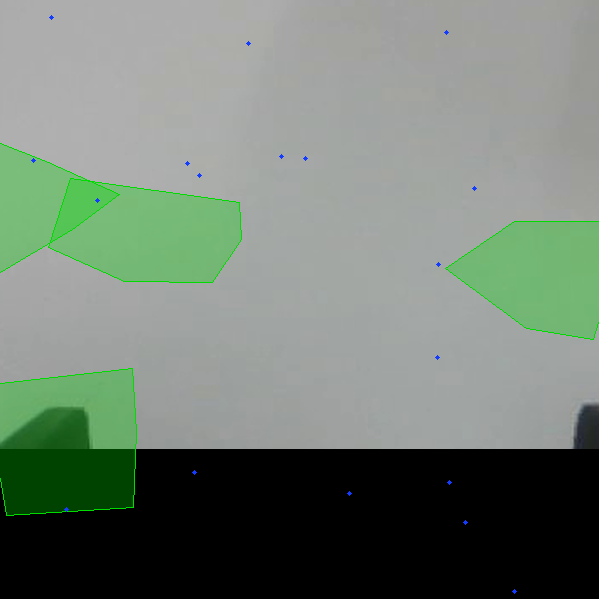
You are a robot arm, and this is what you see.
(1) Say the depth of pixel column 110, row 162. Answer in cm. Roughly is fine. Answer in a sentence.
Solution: Relative to the camera, pixel column 110, row 162 sits at a depth of 41 cm.
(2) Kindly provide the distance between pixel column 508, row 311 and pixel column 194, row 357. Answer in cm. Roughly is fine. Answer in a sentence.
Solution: The segment joining pixel column 508, row 311 and pixel column 194, row 357 has a length of 11 cm.
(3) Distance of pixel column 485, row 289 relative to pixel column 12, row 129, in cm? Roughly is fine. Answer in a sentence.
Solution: distance from pixel column 12, row 129 to pixel column 485, row 289 is roughly 20 cm
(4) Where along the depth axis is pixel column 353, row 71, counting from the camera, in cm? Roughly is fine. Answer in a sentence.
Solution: In this image, the depth of pixel column 353, row 71 is roughly 43 cm.
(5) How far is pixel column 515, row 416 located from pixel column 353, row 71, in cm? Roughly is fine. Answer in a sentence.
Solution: The distance from pixel column 515, row 416 to pixel column 353, row 71 is 16 cm.
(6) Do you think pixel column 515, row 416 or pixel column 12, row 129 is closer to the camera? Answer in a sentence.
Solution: For pixel column 515, row 416 versus pixel column 12, row 129, closer to the camera is pixel column 515, row 416.
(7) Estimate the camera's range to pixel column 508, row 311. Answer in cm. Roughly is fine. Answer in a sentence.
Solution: The range from the camera to pixel column 508, row 311 is 36 cm.
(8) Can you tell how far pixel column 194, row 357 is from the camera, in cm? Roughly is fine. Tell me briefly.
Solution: The scene depth at pixel column 194, row 357 is 36 cm.
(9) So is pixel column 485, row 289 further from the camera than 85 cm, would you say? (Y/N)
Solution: N
